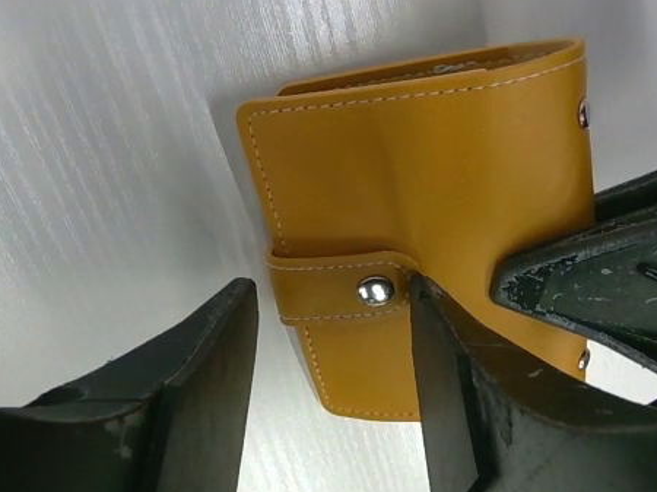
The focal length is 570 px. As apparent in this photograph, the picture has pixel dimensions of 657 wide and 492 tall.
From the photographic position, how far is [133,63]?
0.130 metres

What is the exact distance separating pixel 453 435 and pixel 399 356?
6.8 cm

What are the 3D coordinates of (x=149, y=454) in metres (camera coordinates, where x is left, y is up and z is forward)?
(0.021, -0.024, 0.067)

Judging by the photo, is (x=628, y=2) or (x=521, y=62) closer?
(x=521, y=62)

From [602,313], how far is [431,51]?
0.081 metres

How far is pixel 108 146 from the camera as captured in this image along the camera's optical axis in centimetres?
13.4

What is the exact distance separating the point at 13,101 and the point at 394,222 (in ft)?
0.303

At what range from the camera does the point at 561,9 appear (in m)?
0.162

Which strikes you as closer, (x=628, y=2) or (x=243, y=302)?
(x=243, y=302)

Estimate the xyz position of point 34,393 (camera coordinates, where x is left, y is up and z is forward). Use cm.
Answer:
(7.7, -3.9, 15.0)

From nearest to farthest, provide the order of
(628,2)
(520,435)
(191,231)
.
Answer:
(520,435), (191,231), (628,2)

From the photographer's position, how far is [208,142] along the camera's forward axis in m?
0.142

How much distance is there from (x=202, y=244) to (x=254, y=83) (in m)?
0.044

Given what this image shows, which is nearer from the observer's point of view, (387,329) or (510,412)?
(510,412)

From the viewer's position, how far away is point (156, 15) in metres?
0.128

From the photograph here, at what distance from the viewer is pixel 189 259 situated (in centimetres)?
15.1

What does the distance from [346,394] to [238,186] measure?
0.073 m

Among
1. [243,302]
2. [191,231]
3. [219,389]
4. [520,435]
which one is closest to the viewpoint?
[520,435]

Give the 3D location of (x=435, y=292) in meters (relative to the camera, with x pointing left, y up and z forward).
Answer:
(-0.024, -0.010, 0.130)

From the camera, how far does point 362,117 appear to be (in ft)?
0.429

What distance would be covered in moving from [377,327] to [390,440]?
0.061 metres

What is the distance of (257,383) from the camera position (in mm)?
173

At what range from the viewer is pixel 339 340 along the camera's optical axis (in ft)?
0.537
